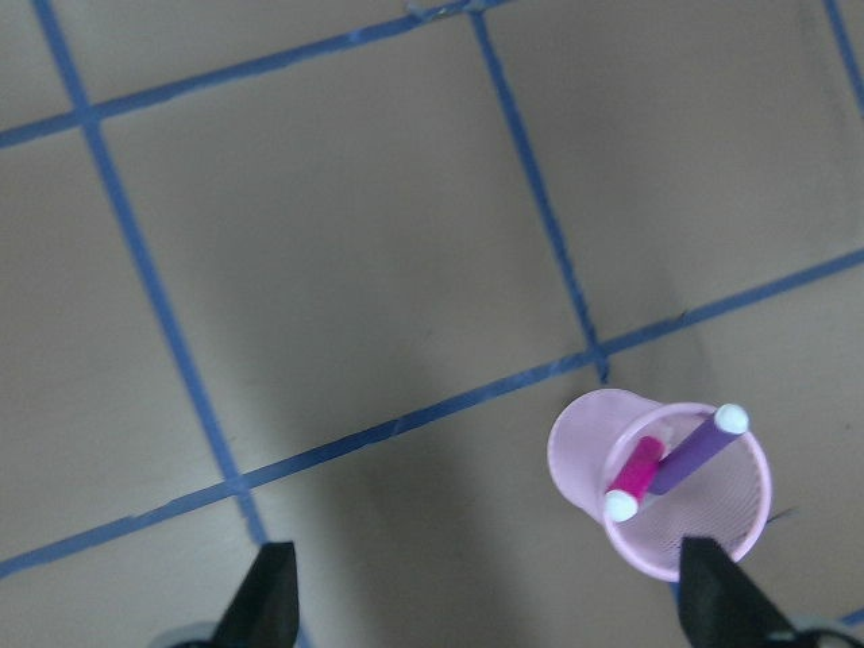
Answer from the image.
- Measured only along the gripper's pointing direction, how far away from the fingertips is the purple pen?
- 0.120 m along the approach axis.
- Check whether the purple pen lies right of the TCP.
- yes
